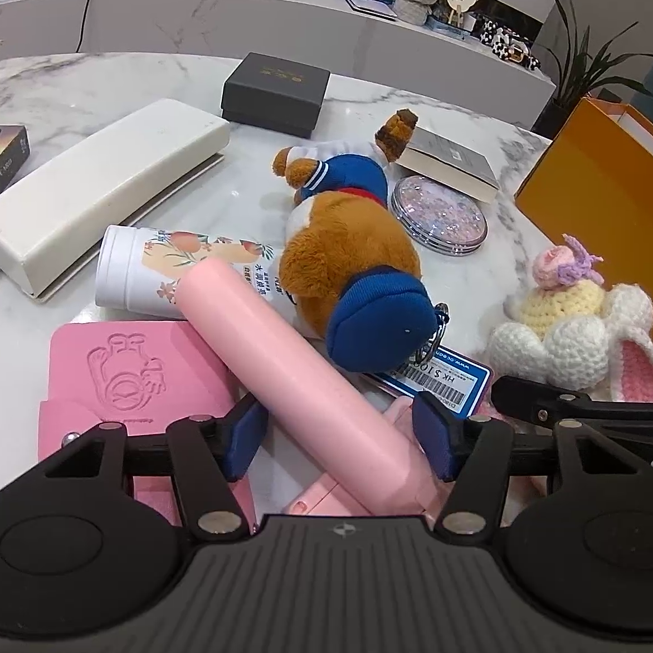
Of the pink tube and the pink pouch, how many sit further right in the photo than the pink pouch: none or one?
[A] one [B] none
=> A
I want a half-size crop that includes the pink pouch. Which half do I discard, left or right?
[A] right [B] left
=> A
